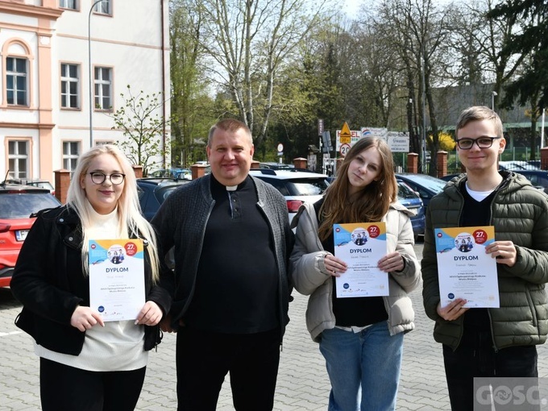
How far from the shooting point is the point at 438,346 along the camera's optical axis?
7.41 meters

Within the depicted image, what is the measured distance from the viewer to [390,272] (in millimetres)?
3636

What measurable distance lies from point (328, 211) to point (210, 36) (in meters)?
40.7

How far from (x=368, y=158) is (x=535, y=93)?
28.7 metres

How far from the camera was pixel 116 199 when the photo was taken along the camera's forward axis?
3.40 metres

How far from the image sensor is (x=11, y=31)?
3344 centimetres

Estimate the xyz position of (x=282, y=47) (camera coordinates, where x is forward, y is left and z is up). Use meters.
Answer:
(42.38, -0.52, 9.66)

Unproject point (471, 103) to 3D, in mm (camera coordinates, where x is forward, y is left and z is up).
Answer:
(51989, -14789, 7653)

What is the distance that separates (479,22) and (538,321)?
4131 cm

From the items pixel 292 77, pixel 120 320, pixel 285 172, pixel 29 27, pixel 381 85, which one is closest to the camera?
pixel 120 320

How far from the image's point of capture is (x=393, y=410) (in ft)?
12.2

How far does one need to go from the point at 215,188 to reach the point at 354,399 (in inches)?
53.1

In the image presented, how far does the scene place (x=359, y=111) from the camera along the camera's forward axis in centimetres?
5540

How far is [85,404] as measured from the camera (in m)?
3.16

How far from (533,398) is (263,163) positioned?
1583 inches

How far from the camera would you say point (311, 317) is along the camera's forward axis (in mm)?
3670

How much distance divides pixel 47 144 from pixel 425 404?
3219 centimetres

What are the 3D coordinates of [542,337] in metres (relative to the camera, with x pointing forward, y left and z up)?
(3.29, -1.28, -0.63)

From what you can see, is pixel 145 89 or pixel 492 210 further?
pixel 145 89

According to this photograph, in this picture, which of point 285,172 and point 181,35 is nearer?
point 285,172

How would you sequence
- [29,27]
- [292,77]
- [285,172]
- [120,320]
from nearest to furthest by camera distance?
1. [120,320]
2. [285,172]
3. [29,27]
4. [292,77]

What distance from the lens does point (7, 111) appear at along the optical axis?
109 ft

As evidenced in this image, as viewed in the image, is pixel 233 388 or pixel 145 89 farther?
pixel 145 89
